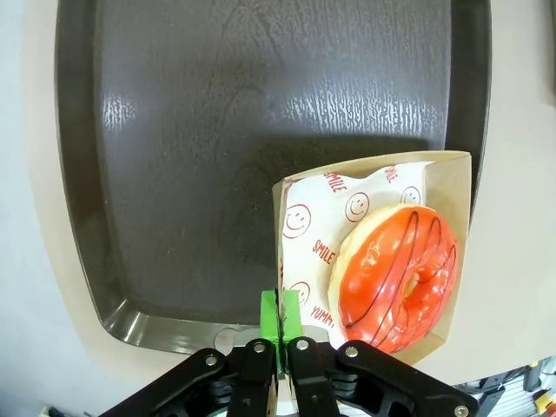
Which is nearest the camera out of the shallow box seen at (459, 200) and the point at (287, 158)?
the shallow box seen at (459, 200)

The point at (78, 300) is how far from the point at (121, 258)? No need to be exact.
roughly 3 in

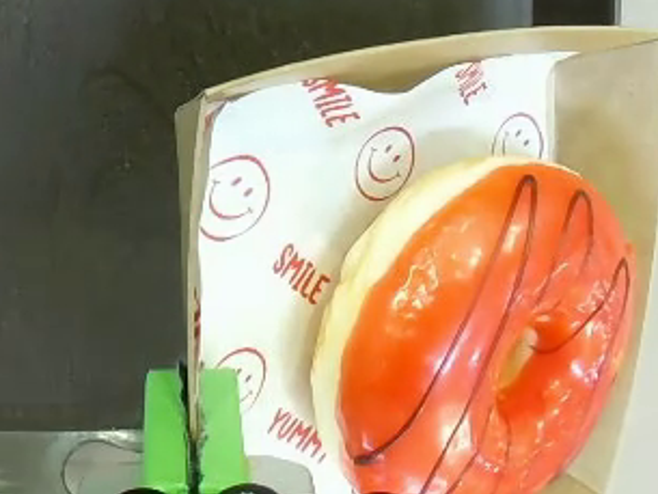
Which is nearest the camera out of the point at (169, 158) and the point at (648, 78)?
the point at (648, 78)

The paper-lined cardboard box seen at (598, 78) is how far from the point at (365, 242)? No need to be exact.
roughly 3 in

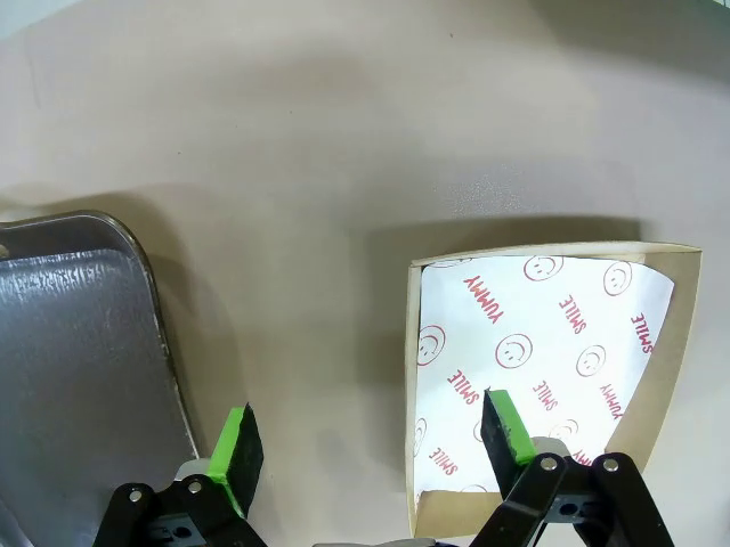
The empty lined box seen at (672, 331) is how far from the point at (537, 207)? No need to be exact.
roughly 4 in

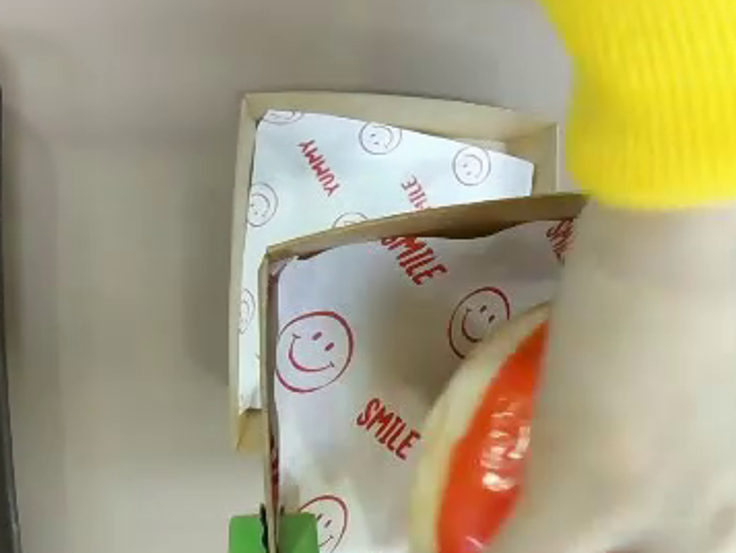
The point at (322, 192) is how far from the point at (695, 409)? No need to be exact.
roughly 9 in

